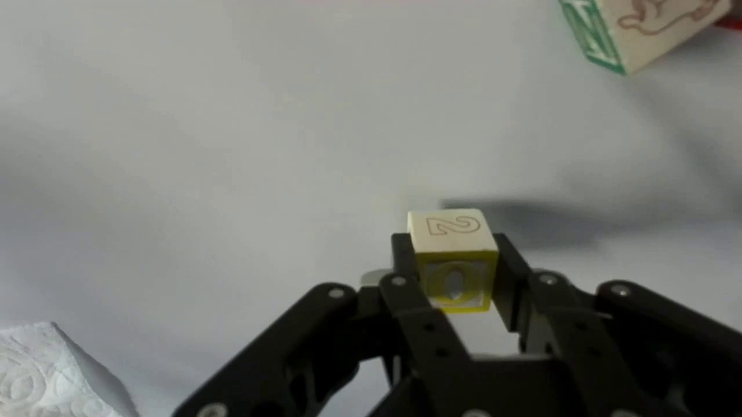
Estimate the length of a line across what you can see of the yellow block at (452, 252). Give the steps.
Real span: about 3.9 cm
Edges: (450, 210), (457, 311)
Span in pixels = sqrt((457 - 450)^2 + (311 - 210)^2) = 101 px
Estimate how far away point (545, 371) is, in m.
0.092
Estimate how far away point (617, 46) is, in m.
0.122
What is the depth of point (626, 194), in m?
0.183
